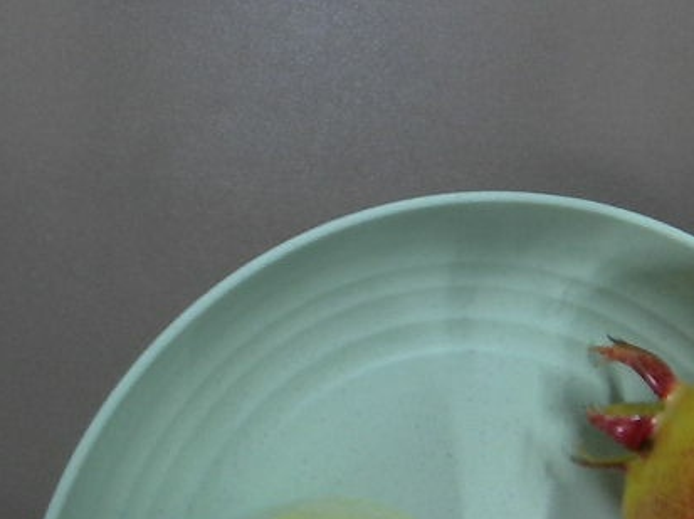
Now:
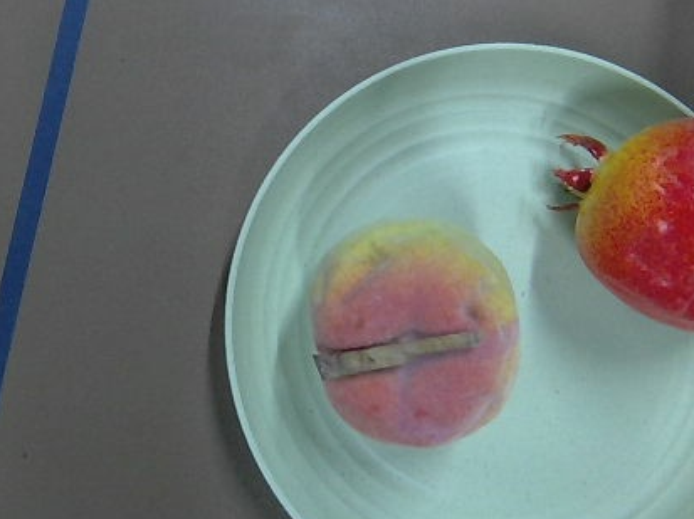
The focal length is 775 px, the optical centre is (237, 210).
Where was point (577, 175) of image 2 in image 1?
[626, 425]
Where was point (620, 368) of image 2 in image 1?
out of view
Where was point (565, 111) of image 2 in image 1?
[598, 293]
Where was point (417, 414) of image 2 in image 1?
out of view
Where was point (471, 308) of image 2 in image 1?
out of view
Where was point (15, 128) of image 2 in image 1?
out of view
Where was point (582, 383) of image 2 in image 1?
out of view
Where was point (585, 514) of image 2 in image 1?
out of view
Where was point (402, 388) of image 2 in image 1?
out of view
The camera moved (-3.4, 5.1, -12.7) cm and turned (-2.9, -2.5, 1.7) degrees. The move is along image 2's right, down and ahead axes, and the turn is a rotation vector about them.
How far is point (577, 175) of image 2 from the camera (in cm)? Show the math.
Match in image 1: (626, 425)
Lens distortion: small
Corrected for the turn = (626, 425) rotated by (2.9, 2.5, -1.7) degrees = (670, 376)
Disparity in y = 376 - 175 = 201 px
Pixels from centre = 376 - 210 = 166 px
Depth = (focal length * move down - pixels from centre * move ahead) / disparity = (775 * 5.1 - 166 * (-12.7)) / 201 = (3952.5 - (-2108.2)) / 201 = 6060.7 / 201 = 30.2 cm
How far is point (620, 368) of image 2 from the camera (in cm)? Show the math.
Match in image 1: out of view, so can't triangulate
Depth by eye: about 32.7 cm
